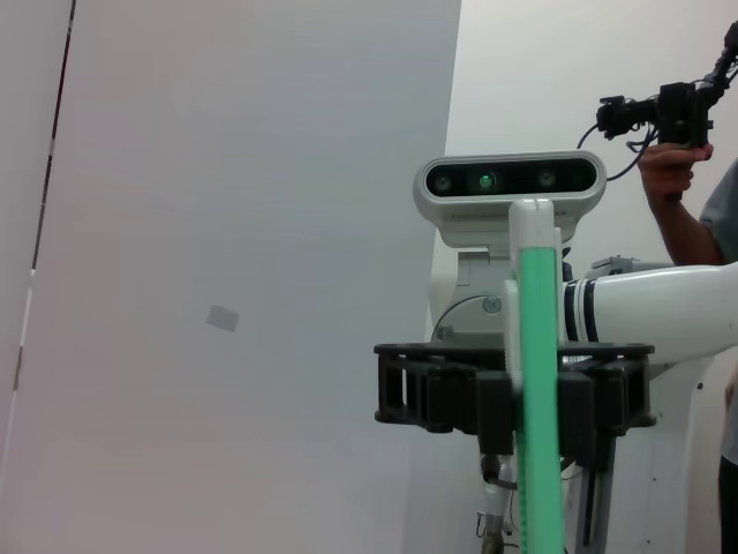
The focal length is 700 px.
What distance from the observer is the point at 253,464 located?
0.702m

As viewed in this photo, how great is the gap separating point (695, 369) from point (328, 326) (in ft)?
4.775

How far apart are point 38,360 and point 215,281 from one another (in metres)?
0.194

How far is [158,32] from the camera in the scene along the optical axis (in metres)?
0.740

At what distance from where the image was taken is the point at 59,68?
73.4 cm

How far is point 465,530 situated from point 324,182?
195.1cm

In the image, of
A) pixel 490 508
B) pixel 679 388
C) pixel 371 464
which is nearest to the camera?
pixel 371 464

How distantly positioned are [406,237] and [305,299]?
0.398ft

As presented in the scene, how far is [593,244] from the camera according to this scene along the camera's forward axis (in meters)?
2.413

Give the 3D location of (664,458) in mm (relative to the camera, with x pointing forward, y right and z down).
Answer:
(1834, 784, 462)

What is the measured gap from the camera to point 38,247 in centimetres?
72.4

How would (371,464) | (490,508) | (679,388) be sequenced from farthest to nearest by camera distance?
(490,508) → (679,388) → (371,464)

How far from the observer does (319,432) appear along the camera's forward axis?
0.702 m

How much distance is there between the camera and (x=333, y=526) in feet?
2.281

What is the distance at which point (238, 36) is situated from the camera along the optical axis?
737 mm

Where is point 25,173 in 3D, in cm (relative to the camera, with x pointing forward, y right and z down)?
(69.4, -32.8, -10.4)

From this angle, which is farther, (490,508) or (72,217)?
(490,508)

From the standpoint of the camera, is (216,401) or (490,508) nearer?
(216,401)

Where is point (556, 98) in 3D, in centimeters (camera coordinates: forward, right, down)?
(250.4, 69.1, -64.3)

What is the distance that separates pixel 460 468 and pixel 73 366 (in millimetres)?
1883

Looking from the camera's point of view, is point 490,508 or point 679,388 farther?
point 490,508

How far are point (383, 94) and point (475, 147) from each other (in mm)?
1832

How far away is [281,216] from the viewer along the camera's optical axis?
28.36 inches
